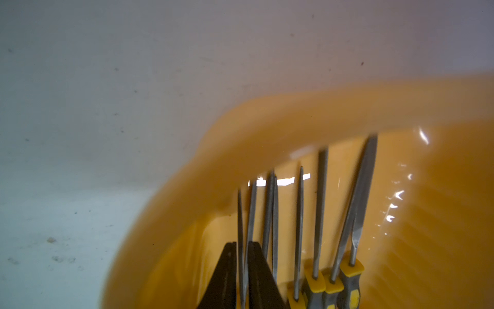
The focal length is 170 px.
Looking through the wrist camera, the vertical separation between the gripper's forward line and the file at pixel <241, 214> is 0.005 m up.
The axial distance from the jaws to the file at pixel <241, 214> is 0.019 m.
